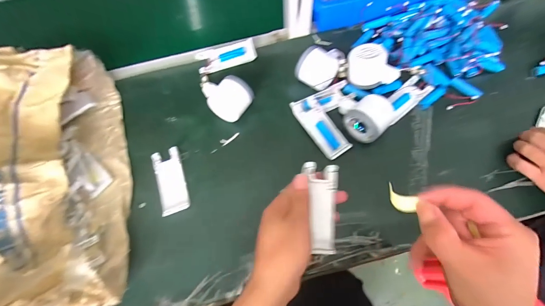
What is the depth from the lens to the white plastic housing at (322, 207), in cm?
32.0
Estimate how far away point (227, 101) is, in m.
0.42
